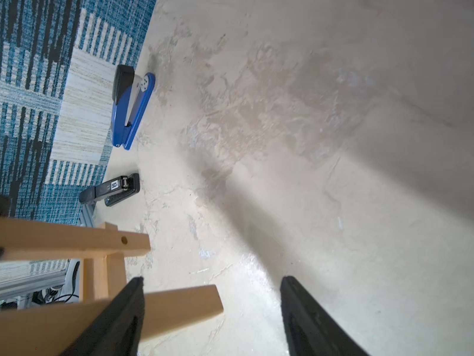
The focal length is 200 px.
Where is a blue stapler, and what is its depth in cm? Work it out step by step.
Location: (133, 88)
Edges: (116, 146), (136, 75)
Size in pixels = sqrt((136 - 116)^2 + (146 - 75)^2) = 74 px
Real size: about 13.7 cm
Distance = focal length * real size / size in pixels = 200 * 13.7 / 74 = 37.0 cm
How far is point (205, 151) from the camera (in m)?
0.275
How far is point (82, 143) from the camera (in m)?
0.521
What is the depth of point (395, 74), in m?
0.148
